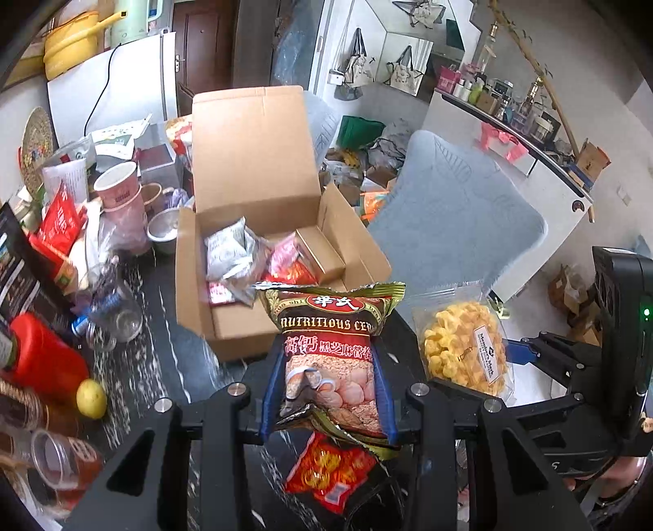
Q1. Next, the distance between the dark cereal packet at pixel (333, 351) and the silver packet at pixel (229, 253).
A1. 0.31 m

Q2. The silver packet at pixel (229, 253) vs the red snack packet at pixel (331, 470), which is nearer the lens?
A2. the red snack packet

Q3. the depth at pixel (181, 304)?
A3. 0.25 m

